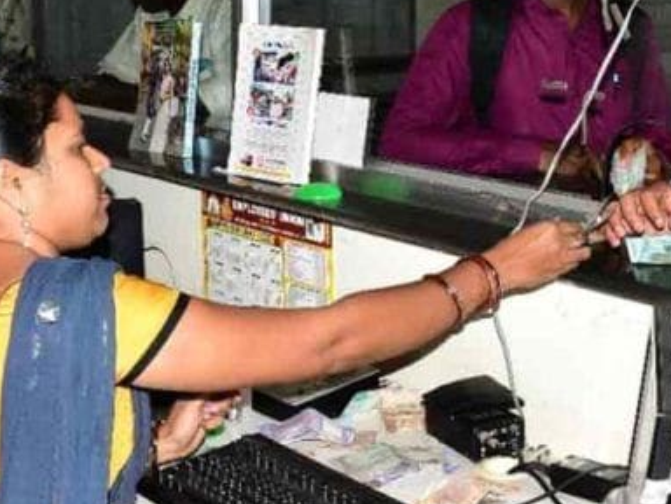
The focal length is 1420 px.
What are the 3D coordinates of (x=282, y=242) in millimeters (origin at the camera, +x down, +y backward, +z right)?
(-16, -2325, -88)

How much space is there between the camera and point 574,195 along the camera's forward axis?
82.4 inches

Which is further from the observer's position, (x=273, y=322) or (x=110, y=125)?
(x=110, y=125)

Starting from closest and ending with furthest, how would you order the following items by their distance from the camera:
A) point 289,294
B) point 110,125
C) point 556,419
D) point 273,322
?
point 273,322
point 556,419
point 289,294
point 110,125

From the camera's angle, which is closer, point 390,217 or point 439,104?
point 390,217

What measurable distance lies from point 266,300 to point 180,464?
0.52 metres

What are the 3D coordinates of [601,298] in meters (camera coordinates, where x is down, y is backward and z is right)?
(0.06, -1.84, 0.34)

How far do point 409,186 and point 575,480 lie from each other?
0.66 m

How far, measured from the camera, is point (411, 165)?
2.38 meters

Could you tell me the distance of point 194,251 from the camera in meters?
2.55

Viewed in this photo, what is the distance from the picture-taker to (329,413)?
2.12 m

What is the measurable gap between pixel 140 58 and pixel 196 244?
18.9 inches

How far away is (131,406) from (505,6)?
1218 millimetres

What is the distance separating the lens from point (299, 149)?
7.68ft

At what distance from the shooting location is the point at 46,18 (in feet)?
13.6

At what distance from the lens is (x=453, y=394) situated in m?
2.00

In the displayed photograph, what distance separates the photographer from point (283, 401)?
2127 millimetres

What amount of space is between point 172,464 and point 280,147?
662 mm

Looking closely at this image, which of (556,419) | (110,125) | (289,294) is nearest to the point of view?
(556,419)

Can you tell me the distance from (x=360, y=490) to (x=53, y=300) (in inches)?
19.7

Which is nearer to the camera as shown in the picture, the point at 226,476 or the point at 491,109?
the point at 226,476

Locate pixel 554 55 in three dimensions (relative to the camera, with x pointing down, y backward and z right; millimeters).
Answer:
(-352, -2551, 393)

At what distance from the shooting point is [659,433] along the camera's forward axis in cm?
128
